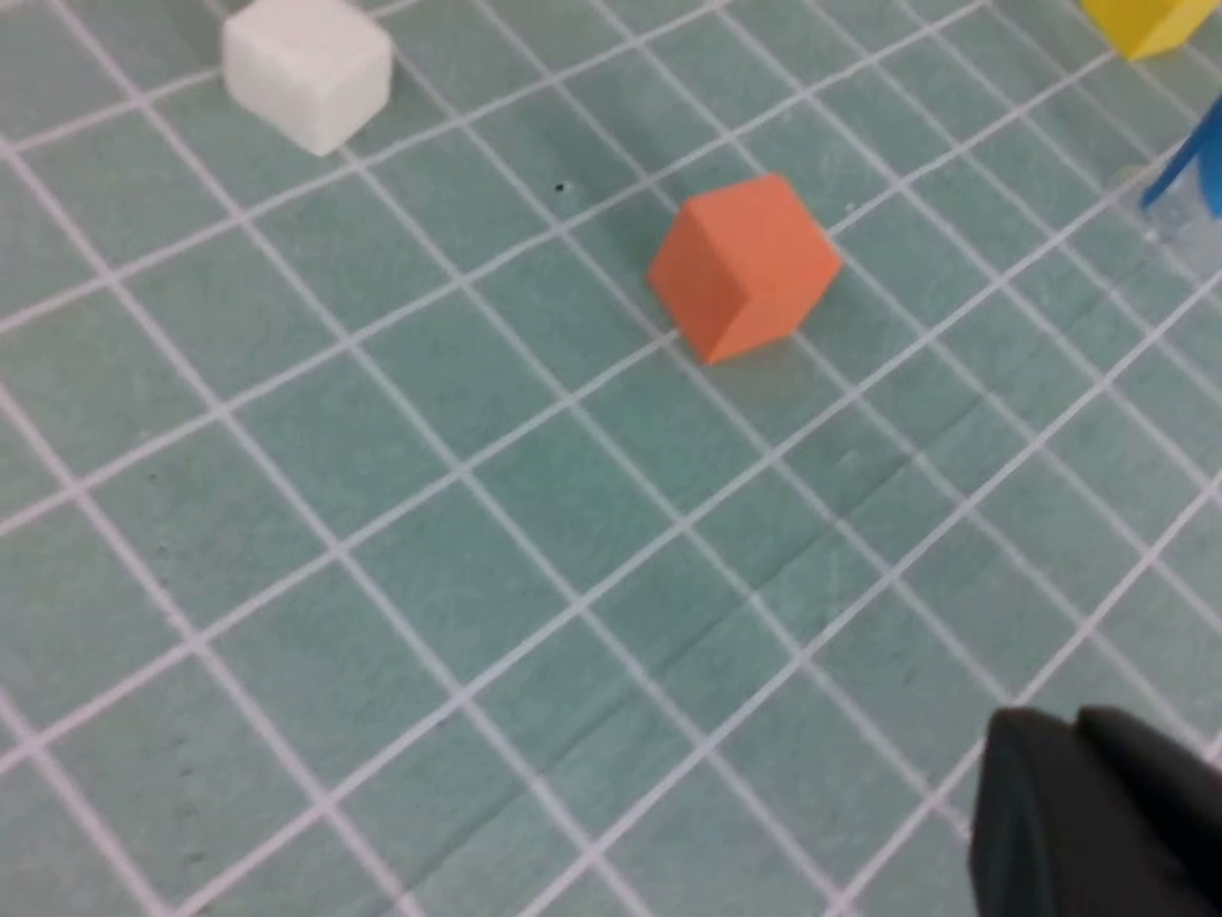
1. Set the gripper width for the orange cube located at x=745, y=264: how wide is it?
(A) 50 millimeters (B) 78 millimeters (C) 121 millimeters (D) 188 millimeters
A
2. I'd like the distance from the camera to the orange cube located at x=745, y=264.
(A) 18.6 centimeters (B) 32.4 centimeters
B
